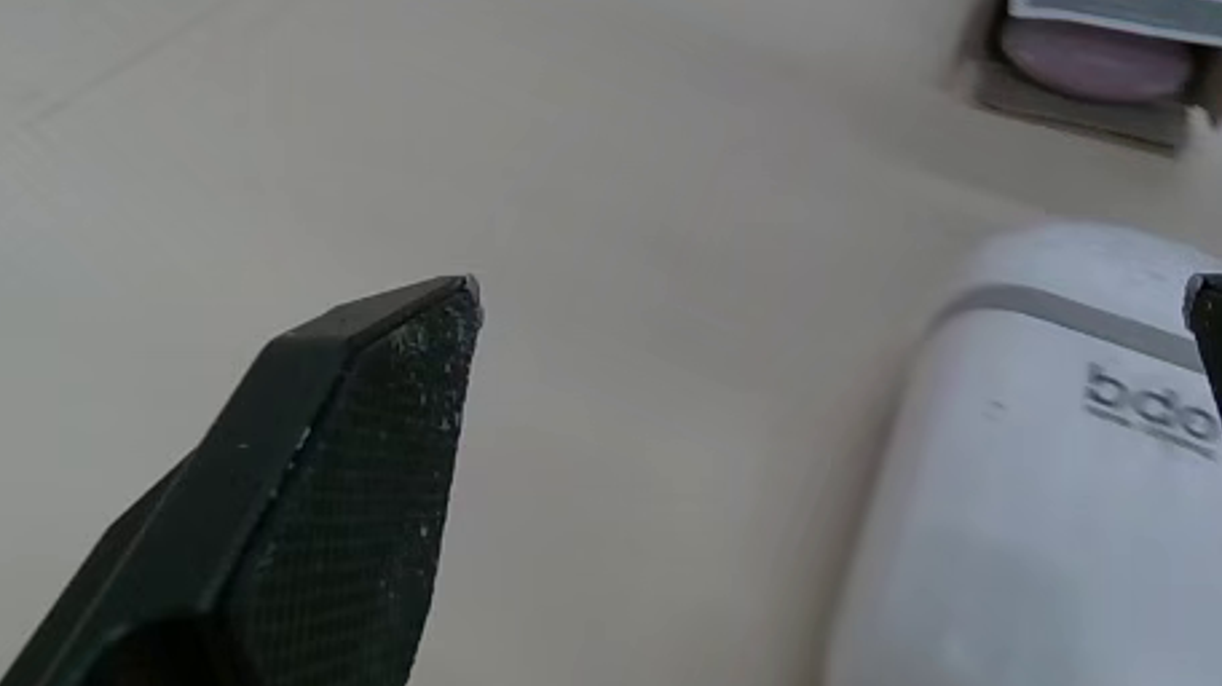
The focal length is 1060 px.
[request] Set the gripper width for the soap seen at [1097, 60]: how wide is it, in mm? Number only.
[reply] 18
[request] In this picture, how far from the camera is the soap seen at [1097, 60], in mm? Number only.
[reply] 261
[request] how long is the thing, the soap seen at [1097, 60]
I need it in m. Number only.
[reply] 0.047
